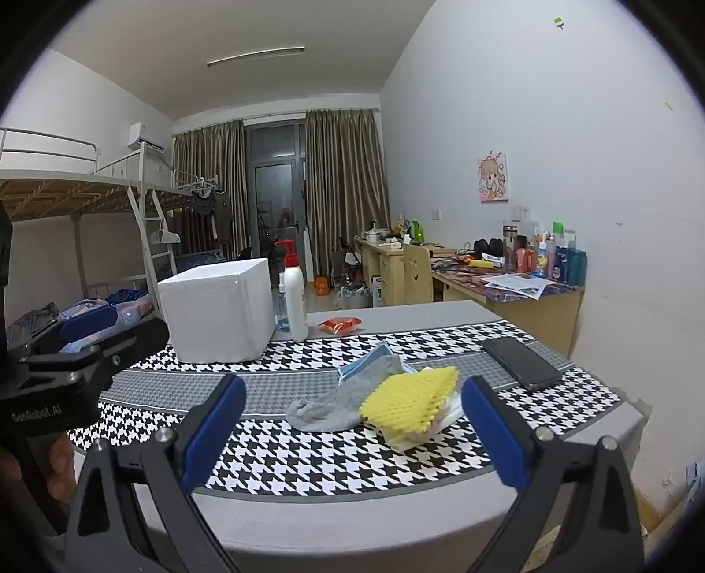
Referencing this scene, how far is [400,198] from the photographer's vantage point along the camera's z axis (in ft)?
10.725

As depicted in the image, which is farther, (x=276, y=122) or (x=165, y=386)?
(x=276, y=122)

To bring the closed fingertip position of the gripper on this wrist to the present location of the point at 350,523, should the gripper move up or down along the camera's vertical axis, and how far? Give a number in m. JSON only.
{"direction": "down", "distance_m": 0.148}

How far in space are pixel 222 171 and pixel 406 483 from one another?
431.6cm

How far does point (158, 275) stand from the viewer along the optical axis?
2788 millimetres

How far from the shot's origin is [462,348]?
1.514 ft

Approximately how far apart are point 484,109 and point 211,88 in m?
3.518

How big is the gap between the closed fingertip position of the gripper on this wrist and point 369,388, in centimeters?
19.9

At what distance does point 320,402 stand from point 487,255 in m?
1.223

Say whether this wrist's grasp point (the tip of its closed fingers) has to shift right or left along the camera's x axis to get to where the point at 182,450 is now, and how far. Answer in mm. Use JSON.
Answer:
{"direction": "left", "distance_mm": 51}

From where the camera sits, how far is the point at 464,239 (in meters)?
1.878

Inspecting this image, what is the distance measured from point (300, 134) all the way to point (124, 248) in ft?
9.866

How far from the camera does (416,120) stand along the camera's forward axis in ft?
7.694

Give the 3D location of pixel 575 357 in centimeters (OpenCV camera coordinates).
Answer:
(101.1, 25.7, 89.8)

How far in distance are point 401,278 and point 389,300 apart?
0.780 feet

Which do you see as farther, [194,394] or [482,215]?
[482,215]

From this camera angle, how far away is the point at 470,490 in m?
0.185

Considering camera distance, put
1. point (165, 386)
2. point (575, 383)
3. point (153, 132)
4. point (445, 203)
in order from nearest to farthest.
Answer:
1. point (575, 383)
2. point (165, 386)
3. point (445, 203)
4. point (153, 132)

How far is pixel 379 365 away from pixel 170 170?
465.0cm

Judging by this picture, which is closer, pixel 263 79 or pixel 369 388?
pixel 369 388

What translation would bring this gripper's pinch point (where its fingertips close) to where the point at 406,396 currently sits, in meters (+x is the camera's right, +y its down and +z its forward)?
(0.049, 0.053, 0.111)

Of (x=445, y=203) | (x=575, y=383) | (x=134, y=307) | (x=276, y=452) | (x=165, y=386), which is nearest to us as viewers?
(x=276, y=452)

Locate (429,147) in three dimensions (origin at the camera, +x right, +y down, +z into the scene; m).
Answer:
(0.730, -1.457, 2.203)

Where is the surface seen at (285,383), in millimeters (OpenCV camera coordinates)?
(-101, 125, 389)

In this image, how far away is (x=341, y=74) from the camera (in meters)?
2.767

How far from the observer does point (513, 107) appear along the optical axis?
1014 millimetres

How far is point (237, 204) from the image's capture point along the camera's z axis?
3.571 meters
